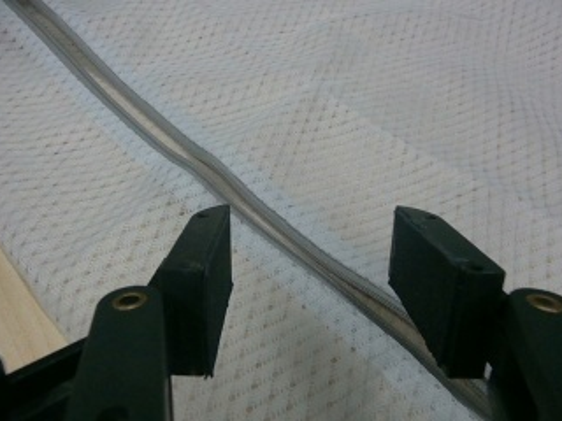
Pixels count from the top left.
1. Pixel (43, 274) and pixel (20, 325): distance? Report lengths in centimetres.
2.0 cm
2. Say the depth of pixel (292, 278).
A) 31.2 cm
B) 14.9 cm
B) 14.9 cm
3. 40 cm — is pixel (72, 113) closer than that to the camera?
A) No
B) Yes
B) Yes
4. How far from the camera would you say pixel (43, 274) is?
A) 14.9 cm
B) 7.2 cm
A) 14.9 cm
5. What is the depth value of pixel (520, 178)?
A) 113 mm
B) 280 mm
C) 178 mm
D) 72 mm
C) 178 mm
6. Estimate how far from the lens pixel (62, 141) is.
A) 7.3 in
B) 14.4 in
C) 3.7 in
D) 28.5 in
A) 7.3 in
